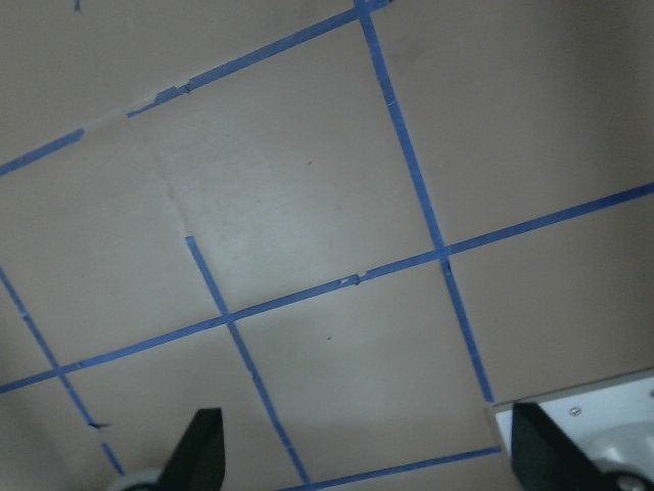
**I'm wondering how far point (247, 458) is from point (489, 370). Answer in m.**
0.317 metres

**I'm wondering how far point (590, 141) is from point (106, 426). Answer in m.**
0.642 metres

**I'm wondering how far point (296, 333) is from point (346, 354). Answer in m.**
0.061 metres

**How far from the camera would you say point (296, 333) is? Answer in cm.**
53.3 centimetres

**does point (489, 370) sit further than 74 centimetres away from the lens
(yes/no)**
no

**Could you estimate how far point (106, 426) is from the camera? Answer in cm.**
60.9 centimetres

